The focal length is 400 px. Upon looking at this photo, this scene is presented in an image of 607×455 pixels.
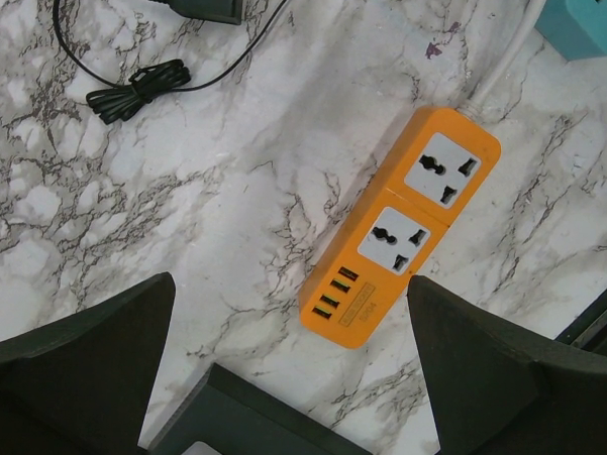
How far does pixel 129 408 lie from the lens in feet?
0.368

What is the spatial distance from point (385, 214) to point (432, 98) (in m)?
0.079

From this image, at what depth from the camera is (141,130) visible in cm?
25.0

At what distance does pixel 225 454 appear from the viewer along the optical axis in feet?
0.968

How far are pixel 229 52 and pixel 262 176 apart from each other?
0.076 metres

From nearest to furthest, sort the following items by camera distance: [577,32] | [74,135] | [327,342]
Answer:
1. [577,32]
2. [74,135]
3. [327,342]

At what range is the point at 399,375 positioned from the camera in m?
0.305

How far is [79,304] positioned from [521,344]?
294 millimetres

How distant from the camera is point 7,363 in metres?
0.068

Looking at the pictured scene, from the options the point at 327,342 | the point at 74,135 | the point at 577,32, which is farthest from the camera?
the point at 327,342

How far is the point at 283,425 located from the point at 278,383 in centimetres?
3.0

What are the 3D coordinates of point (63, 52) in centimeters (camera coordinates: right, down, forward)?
(-14.3, -10.4, 23.7)

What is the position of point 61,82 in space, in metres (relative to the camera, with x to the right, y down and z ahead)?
(-0.147, -0.088, 0.241)

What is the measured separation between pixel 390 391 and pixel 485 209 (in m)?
0.159

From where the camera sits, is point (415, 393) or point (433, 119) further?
point (415, 393)

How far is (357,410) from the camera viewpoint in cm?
31.5

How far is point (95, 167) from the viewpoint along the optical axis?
0.257 m

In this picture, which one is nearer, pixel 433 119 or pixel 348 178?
pixel 433 119

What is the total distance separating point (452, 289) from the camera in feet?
0.926

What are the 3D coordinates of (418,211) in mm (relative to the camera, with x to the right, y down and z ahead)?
(68, -9, 233)

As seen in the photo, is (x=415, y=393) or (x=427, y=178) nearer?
(x=427, y=178)

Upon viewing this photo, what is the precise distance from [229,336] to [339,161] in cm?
15.1

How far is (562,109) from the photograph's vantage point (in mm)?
246
